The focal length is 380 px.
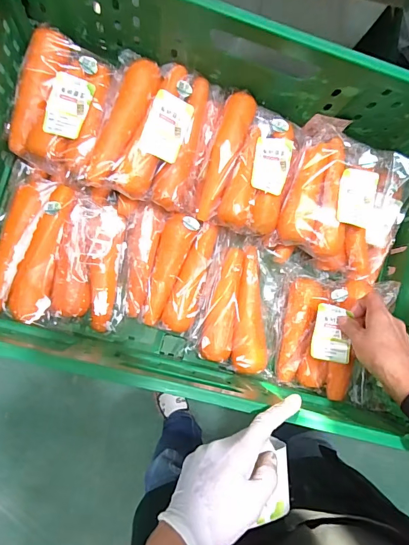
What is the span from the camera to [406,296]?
53.3 centimetres

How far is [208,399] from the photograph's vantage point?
366 mm

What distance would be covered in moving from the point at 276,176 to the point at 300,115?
0.326 ft

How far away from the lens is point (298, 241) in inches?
20.97

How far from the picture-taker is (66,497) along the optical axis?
3.579ft

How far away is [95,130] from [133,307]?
0.239 m

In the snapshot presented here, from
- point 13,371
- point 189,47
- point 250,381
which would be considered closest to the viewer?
point 189,47

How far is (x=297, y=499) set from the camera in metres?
0.522

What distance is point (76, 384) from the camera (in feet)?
3.626

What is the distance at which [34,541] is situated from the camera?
3.544 feet

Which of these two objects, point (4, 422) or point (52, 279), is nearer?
point (52, 279)

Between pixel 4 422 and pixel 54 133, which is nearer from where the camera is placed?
pixel 54 133

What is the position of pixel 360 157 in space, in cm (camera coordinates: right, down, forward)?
(21.7, -16.1, 53.0)

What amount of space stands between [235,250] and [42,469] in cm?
95.6

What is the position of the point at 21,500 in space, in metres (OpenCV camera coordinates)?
(-0.522, 0.652, 1.084)

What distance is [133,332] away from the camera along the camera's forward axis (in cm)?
55.6

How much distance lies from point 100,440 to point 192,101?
948 mm

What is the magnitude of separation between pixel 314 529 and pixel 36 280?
425 mm

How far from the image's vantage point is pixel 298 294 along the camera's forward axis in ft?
1.804

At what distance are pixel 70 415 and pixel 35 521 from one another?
0.313 metres

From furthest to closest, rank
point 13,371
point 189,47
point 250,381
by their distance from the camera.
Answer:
point 13,371
point 250,381
point 189,47

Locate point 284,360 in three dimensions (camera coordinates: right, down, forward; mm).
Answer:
(117, 129, 555)

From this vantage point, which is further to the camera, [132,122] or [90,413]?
[90,413]
